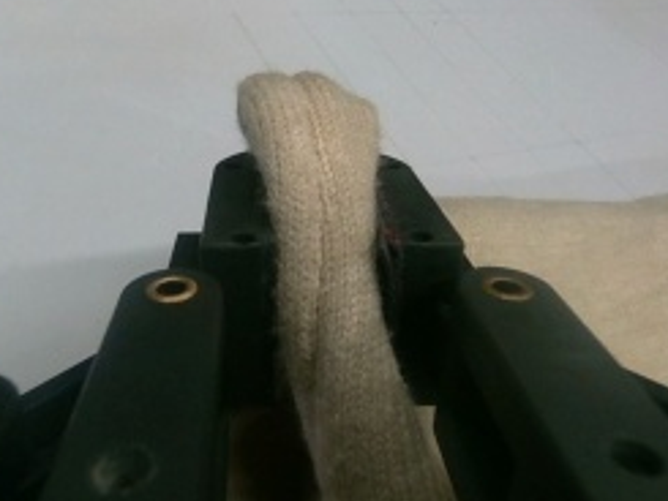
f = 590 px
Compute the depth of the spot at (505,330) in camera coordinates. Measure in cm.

7.1 centimeters

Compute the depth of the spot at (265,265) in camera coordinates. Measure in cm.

8.4 centimeters

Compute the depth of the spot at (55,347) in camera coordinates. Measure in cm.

13.2 centimeters

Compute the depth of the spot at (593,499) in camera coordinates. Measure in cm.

4.9 centimeters

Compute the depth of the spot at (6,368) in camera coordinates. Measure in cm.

12.5 centimeters

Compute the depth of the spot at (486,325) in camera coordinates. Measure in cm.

7.1 centimeters

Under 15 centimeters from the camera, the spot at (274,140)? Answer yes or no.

Yes

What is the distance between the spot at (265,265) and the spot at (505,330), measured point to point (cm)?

3.3 centimeters

